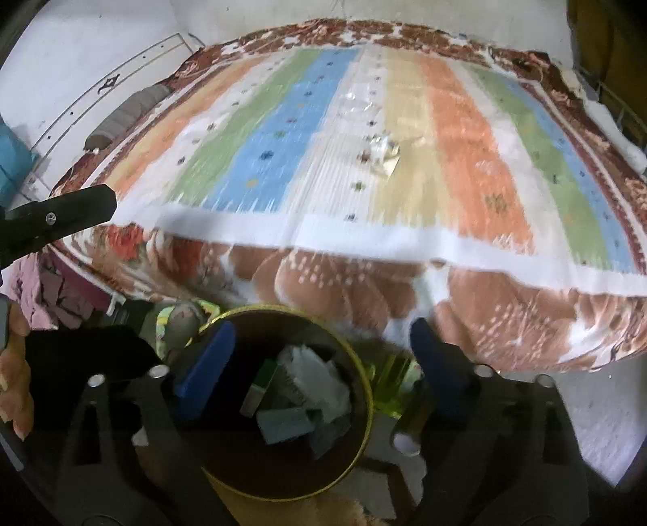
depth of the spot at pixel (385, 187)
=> The depth is 276 millimetres.
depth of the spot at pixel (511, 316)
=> The depth is 196 millimetres.
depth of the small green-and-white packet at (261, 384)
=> The depth is 335 millimetres.
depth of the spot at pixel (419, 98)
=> The depth is 399 millimetres.
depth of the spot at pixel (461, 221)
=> The depth is 241 millimetres.
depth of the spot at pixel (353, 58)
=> The depth is 566 millimetres.
